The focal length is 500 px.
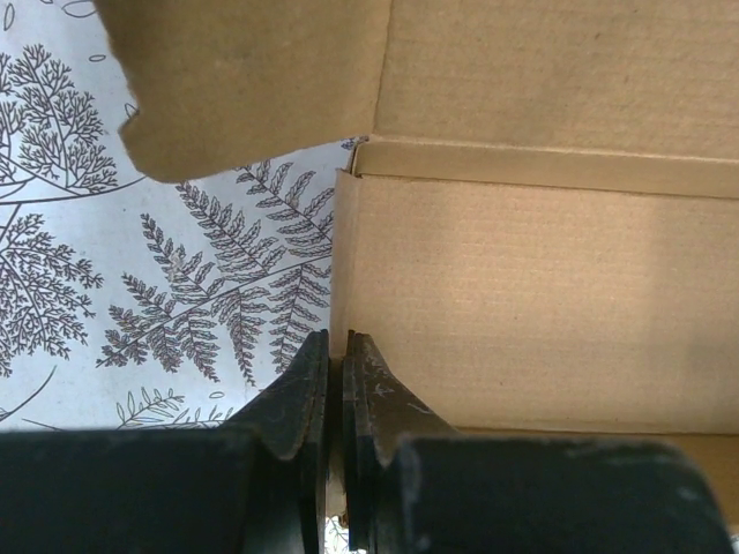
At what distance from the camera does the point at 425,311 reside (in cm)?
17.1

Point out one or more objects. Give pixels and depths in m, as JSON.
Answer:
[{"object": "box", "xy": [588, 300], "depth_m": 0.176}]

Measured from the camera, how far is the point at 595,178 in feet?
0.509

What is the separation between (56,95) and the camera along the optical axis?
0.147 m

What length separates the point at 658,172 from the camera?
150 mm

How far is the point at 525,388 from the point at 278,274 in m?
0.097

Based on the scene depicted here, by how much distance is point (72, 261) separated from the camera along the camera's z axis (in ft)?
0.514

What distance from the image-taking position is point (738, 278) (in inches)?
7.02

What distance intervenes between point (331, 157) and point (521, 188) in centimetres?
6.3

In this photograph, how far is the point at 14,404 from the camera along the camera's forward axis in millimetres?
162

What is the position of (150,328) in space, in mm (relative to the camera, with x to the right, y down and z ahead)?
(-74, 17, 166)

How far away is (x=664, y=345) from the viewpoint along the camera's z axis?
0.596 feet

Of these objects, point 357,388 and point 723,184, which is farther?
point 723,184

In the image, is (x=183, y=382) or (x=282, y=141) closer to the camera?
(x=282, y=141)

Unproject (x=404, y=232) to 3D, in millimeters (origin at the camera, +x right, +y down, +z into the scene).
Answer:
(11, -15, 165)

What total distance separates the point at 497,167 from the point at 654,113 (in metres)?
0.043

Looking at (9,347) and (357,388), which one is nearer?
(357,388)

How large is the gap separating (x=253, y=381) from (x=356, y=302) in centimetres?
4.7
